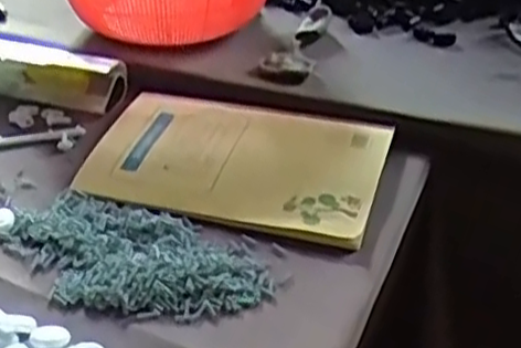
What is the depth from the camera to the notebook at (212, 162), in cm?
57.9
